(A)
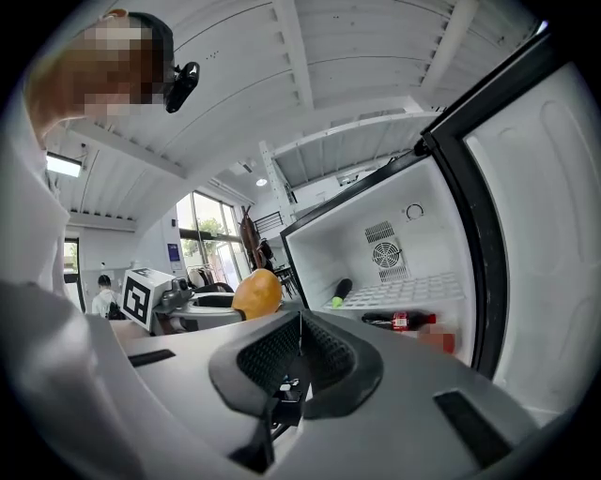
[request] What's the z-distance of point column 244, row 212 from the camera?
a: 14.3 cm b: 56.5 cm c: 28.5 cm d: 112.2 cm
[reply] d
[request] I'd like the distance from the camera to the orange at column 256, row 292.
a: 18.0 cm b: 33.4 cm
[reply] a
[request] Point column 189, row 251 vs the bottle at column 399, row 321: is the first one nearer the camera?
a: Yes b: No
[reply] b
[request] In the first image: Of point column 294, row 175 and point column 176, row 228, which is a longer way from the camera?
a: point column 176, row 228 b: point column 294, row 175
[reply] a
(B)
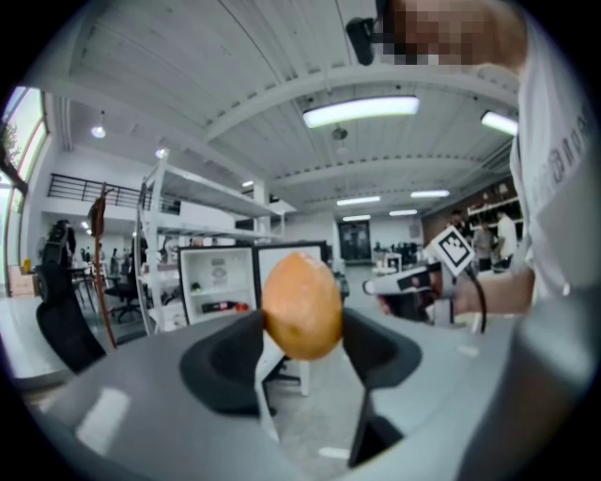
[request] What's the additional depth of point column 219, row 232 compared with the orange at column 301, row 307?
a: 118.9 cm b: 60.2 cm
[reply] a
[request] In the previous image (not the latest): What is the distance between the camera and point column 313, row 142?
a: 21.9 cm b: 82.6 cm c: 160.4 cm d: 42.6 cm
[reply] b
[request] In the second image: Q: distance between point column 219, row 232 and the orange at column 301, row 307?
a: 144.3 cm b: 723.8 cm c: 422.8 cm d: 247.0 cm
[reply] a
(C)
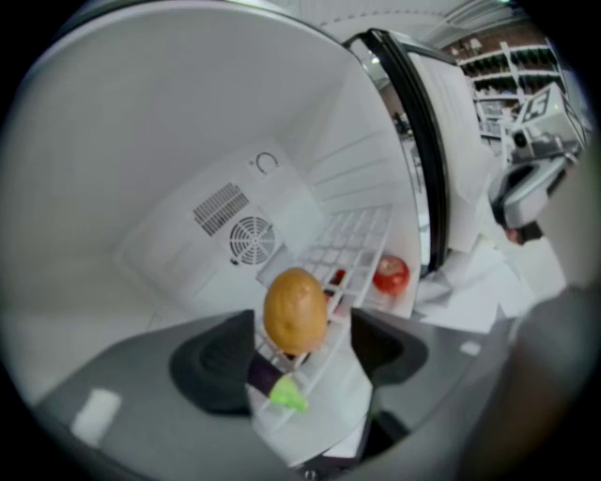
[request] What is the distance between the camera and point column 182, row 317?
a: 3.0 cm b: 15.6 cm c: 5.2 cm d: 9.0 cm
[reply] b
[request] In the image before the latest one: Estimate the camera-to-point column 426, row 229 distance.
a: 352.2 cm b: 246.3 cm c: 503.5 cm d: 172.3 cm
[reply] c
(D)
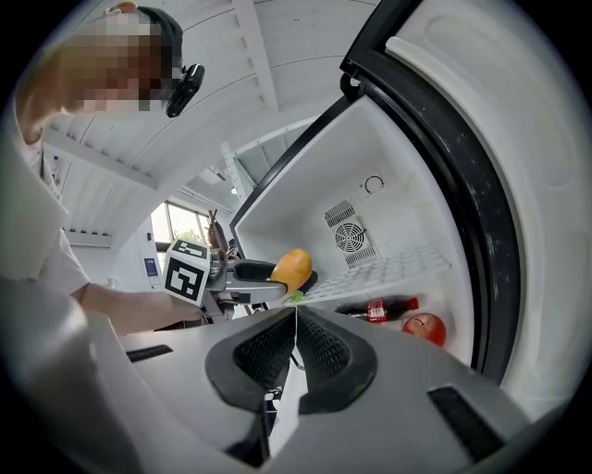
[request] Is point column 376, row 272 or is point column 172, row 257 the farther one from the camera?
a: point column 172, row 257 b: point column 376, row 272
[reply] b
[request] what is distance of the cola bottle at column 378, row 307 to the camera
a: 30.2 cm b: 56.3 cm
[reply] a
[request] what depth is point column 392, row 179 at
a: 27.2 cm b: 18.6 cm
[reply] a
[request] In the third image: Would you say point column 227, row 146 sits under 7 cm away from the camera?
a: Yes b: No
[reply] b
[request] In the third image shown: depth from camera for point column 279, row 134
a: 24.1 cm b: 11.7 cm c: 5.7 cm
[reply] a
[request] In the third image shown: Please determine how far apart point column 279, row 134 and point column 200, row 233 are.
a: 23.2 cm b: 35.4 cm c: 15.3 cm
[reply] a
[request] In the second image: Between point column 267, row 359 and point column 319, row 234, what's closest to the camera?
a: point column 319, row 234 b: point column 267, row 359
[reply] b
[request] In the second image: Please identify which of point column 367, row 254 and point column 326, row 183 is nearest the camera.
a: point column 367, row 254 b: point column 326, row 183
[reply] b
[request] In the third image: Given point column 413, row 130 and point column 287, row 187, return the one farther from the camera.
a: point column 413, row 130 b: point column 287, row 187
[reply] b
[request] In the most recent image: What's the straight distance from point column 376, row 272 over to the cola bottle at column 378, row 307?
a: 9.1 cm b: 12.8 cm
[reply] b
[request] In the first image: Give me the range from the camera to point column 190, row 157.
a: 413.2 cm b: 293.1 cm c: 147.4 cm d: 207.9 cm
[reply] c
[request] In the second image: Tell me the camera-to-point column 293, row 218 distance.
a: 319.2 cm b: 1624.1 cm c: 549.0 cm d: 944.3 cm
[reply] c
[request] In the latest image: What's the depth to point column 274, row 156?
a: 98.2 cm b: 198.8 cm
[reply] a
